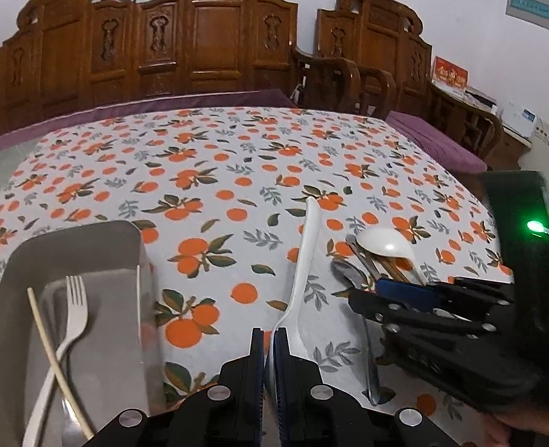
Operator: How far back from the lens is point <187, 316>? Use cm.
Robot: 20.2 cm
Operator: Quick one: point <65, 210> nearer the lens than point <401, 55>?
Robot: yes
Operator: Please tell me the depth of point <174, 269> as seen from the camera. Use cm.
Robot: 23.5 cm
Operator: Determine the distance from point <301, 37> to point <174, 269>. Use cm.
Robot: 132.7 cm
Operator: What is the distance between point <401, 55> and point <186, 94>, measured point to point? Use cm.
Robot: 110.9 cm
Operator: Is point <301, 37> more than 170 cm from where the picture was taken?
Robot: no
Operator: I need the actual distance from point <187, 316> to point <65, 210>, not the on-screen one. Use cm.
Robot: 22.4 cm
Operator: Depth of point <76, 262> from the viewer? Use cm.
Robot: 20.0 cm
